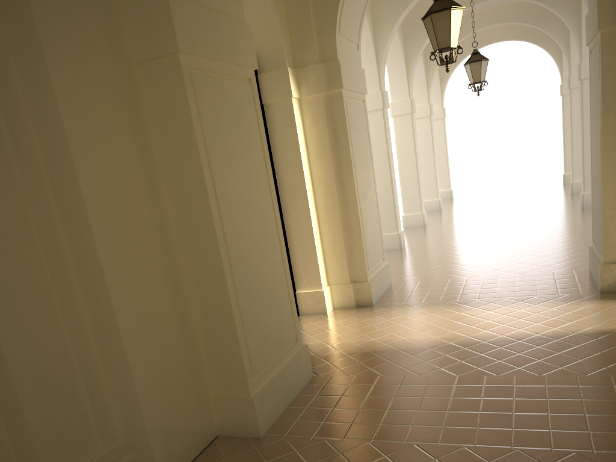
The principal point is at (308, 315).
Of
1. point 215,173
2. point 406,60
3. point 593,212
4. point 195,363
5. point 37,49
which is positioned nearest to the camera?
point 37,49

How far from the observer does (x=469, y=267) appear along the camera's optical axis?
1077 centimetres

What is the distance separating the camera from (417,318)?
320 inches

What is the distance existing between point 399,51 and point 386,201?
533 cm

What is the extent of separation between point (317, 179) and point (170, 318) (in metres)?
4.83

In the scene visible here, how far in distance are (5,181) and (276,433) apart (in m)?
3.22

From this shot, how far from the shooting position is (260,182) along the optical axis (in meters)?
5.62

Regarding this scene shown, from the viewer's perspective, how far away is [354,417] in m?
5.34

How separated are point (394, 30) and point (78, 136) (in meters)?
11.1

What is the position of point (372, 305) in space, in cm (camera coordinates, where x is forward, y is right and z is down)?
(921, 112, -16)

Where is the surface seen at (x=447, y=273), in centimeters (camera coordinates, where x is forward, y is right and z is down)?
(1059, 281, -84)

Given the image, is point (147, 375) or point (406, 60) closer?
point (147, 375)

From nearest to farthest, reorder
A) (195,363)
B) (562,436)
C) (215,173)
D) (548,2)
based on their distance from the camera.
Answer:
1. (562,436)
2. (215,173)
3. (195,363)
4. (548,2)

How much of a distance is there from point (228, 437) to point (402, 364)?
2346 millimetres

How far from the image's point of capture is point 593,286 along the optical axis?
8199 mm

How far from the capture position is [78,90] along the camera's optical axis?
13.0ft

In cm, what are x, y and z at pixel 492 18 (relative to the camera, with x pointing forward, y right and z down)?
(1825, 641, -1026)

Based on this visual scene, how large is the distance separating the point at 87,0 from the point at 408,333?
5.38m

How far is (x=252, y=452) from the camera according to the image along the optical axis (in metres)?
5.02

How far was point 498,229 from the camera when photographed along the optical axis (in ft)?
47.5

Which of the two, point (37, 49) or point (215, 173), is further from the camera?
point (215, 173)

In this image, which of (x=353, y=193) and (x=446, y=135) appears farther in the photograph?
(x=446, y=135)

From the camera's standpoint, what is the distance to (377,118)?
13.3 m
